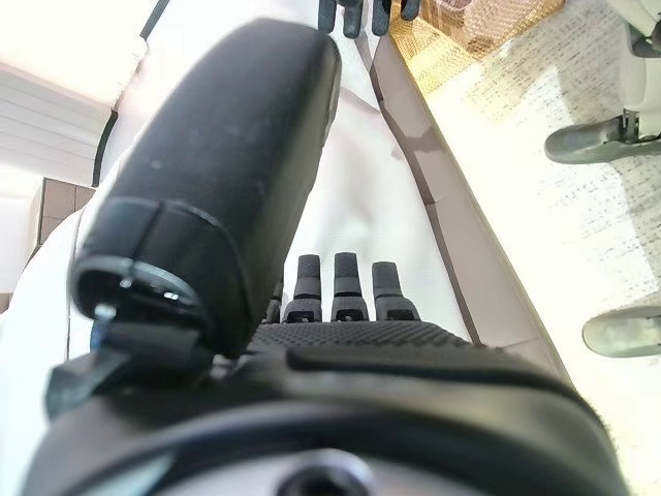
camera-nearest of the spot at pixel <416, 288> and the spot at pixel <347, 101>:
spot at pixel <416, 288>
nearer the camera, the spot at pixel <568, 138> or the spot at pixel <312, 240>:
spot at pixel <312, 240>
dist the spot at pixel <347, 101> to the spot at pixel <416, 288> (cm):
30
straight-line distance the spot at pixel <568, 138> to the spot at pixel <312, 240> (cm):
56
